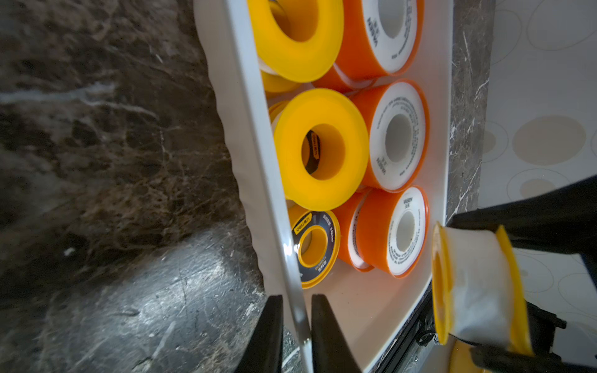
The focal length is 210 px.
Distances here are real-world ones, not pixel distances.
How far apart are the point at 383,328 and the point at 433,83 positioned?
6.73 inches

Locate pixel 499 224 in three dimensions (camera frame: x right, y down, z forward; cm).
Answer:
(10.2, 1.8, 10.5)

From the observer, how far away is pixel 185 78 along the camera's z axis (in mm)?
108

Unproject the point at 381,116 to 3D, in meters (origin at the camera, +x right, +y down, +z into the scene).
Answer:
(0.052, -0.040, 0.128)

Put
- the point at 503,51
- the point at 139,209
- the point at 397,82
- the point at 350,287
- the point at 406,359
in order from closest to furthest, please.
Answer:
the point at 139,209 < the point at 397,82 < the point at 350,287 < the point at 406,359 < the point at 503,51

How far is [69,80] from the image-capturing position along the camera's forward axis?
0.274 ft

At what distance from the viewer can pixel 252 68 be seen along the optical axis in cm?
6.2

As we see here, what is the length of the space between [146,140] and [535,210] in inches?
7.43

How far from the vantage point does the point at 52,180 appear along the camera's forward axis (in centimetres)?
8.4

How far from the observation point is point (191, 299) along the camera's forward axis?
0.124 meters

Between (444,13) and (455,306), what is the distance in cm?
16.8

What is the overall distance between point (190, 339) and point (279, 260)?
95 mm

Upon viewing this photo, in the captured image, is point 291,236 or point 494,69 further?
point 494,69

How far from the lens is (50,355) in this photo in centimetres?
9.0

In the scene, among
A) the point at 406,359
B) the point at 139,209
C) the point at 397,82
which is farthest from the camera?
the point at 406,359

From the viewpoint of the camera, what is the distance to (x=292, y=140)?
0.100 m

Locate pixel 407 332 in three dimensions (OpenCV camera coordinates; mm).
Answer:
(183, 224, 343)

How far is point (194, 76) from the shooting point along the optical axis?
110mm

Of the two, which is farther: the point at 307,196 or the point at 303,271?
the point at 303,271

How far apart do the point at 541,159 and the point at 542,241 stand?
0.567 meters

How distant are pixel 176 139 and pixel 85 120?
0.112 ft

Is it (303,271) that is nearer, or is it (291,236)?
(291,236)

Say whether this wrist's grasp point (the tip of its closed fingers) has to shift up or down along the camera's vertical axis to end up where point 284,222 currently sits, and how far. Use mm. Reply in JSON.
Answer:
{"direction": "up", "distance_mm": 38}

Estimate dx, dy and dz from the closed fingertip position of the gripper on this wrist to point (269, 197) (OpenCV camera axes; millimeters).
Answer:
(-9, -47, -24)

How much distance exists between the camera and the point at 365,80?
141 mm

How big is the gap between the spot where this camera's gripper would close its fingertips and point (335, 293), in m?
0.095

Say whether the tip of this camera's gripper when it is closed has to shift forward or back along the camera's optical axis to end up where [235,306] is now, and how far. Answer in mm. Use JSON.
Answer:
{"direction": "forward", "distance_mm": 47}
